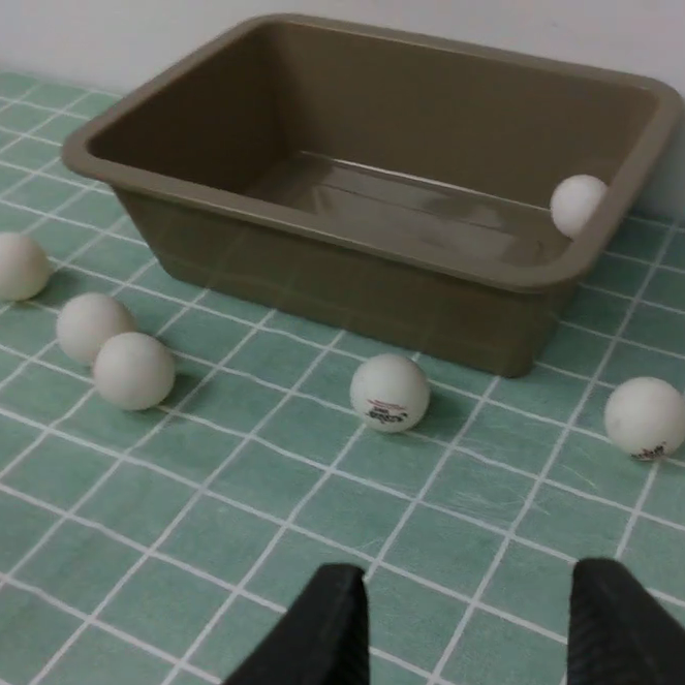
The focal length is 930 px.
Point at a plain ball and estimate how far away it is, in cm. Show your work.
Pixel: (135, 363)
Opposite edges: (93, 370), (175, 370)
Size in the image = 175 - 93 = 82 px
Real size ≈ 4.0 cm
Depth = focal length * real size / size in the image = 930 * 4.0 / 82 = 45.4 cm
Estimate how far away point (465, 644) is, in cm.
40.0
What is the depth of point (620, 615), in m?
0.098
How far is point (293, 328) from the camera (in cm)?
54.6
